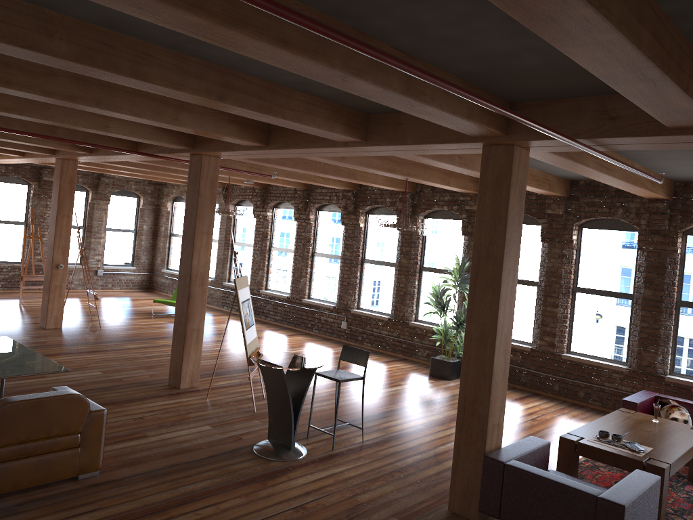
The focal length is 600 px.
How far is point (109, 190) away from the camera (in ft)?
53.9

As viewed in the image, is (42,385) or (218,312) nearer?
(42,385)

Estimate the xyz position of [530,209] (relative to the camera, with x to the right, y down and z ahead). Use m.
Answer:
(2.99, -0.37, 9.76)

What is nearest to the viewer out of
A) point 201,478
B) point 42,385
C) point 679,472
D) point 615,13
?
point 615,13

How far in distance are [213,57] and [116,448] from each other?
379 centimetres

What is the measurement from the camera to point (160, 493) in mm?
4839

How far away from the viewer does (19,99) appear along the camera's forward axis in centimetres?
616

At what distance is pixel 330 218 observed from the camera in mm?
13109

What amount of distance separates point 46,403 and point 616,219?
7729mm

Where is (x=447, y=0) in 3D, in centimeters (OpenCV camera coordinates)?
(48, -111, 286)

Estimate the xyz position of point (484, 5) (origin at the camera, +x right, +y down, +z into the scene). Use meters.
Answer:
(0.67, -1.09, 2.88)

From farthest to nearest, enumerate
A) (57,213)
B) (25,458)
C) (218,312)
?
1. (218,312)
2. (57,213)
3. (25,458)

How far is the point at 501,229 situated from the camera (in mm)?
4875

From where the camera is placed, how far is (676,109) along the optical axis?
135 inches

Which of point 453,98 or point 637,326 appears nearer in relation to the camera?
point 453,98

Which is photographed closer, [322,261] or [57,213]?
[57,213]

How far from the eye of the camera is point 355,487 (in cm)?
532

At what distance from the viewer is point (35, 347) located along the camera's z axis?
934 centimetres

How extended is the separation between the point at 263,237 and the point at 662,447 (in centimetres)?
1023

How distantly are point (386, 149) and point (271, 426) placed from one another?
9.90 feet

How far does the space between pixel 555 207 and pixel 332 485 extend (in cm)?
584

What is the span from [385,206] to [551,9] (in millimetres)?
9610

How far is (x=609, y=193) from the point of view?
893cm
